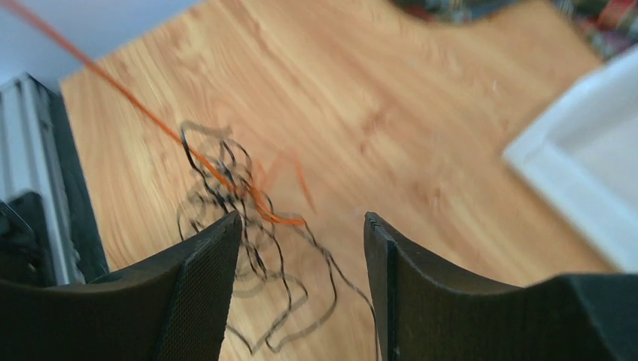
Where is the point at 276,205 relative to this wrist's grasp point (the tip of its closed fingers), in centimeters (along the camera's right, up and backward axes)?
(-3.0, -0.5, -14.3)

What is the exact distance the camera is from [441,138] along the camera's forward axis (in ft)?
0.955

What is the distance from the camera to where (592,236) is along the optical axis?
0.208 meters

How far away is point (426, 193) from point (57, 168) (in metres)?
0.413

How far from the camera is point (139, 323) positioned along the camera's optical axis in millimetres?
65

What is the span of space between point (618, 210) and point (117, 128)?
46.0 centimetres

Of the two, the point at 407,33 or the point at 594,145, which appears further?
the point at 407,33

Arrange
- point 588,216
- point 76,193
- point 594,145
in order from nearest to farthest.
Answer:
point 588,216
point 594,145
point 76,193

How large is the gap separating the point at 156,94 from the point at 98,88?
92 mm

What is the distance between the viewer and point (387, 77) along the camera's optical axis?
333 mm

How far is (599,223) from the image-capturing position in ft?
0.671

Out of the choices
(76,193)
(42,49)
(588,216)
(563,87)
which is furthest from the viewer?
(42,49)

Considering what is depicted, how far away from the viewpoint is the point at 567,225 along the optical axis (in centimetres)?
24.0

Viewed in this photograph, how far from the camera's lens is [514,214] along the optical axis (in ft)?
0.822

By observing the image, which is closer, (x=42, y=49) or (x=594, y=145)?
(x=594, y=145)

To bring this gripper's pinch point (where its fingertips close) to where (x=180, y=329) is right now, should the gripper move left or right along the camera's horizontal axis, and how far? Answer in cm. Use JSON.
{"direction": "left", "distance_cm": 2.9}

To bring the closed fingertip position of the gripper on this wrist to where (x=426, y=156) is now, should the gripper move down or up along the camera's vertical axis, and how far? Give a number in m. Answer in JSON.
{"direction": "up", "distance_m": 0.040}

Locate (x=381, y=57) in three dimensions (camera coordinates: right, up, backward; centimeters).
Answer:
(7.1, 13.0, -34.6)

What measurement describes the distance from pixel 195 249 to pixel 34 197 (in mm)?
359

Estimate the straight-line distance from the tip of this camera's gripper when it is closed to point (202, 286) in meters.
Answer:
0.059

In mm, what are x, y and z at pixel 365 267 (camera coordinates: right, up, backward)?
(39, -70, -255)

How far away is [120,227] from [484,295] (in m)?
0.345

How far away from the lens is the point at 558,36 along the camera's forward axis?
1.038 ft

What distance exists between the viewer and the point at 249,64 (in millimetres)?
379

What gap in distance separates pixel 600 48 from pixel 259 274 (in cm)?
37.0

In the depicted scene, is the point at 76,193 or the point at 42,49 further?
the point at 42,49

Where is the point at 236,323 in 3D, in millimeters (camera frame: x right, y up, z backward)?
(-63, -114, -254)
